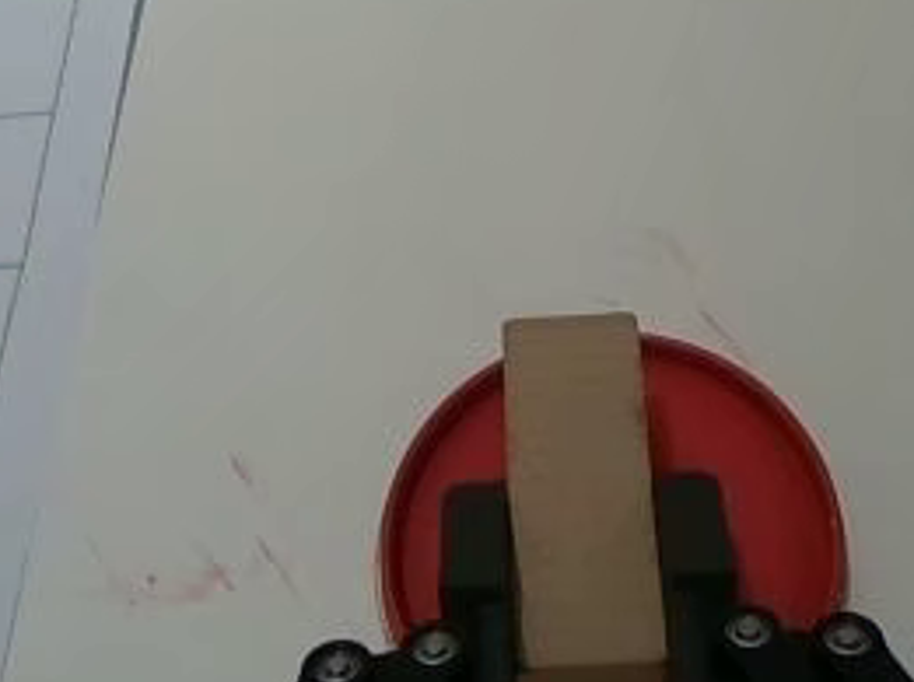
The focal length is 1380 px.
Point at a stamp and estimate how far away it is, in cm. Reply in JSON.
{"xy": [579, 459], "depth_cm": 17.3}
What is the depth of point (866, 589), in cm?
20.4
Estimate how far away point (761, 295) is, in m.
0.23
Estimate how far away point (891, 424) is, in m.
0.22
